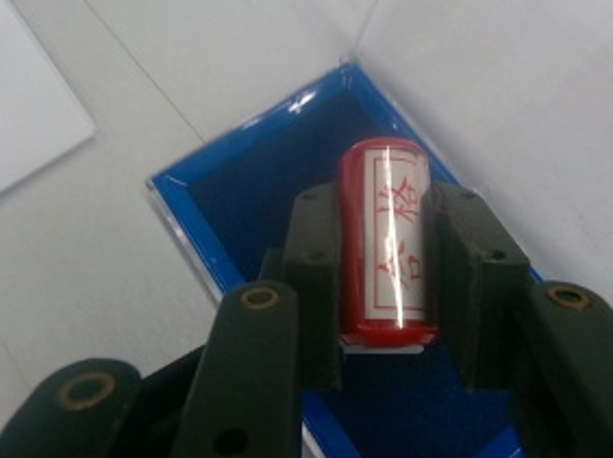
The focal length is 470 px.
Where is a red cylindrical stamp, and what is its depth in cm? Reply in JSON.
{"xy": [383, 179], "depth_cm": 9.4}
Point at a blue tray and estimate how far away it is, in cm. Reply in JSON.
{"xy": [403, 411], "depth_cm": 13.2}
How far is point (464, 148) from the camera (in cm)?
17.9
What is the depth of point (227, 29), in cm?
19.8
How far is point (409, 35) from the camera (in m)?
0.198
